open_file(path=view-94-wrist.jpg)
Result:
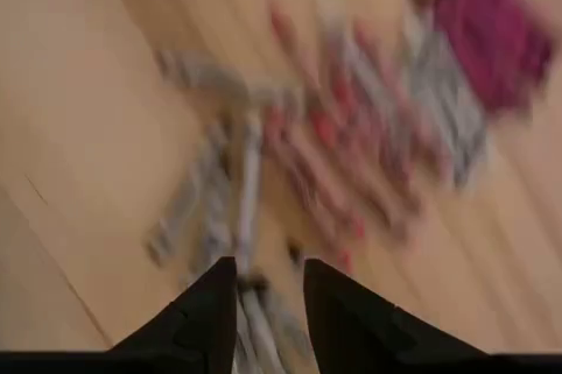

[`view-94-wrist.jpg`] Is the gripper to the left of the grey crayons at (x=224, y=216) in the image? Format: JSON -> {"result": false}
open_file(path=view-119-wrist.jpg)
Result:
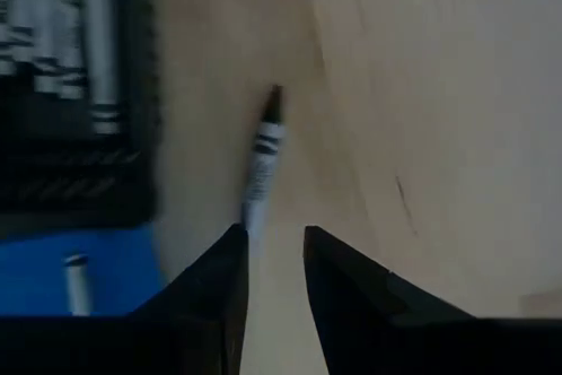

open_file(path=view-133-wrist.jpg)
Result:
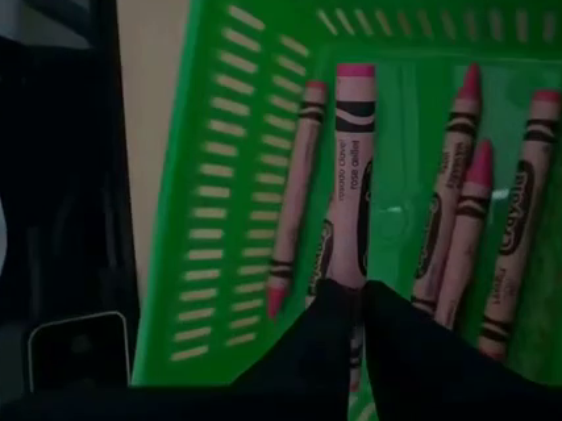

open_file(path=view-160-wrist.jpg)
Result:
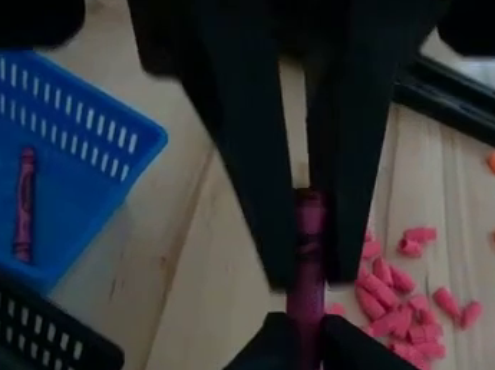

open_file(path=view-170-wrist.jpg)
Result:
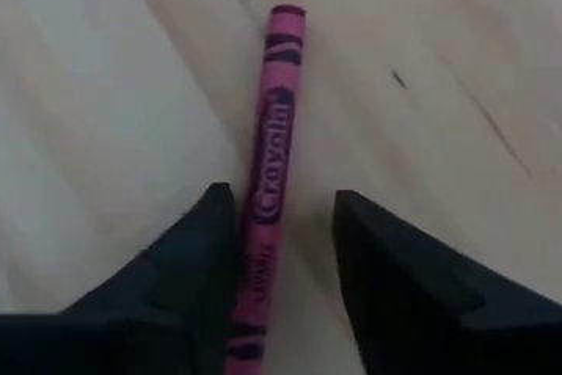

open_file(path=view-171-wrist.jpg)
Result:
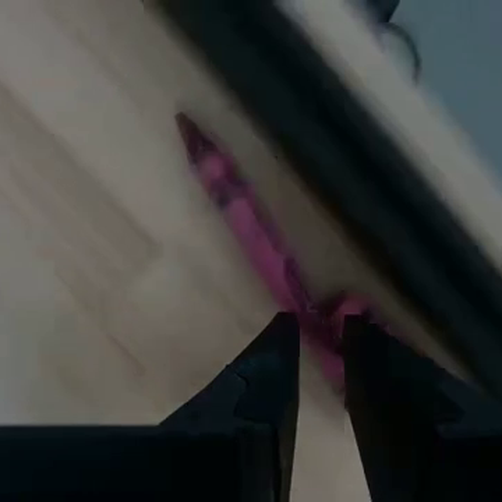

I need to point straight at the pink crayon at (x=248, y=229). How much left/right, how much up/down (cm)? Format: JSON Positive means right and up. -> {"right_cm": -2, "up_cm": 2}
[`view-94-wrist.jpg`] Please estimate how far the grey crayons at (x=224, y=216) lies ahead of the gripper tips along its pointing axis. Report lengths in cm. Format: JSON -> {"result_cm": 10}
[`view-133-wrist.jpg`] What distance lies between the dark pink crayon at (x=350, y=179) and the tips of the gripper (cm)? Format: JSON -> {"result_cm": 3}
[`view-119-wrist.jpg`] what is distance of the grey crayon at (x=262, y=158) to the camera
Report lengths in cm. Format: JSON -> {"result_cm": 14}
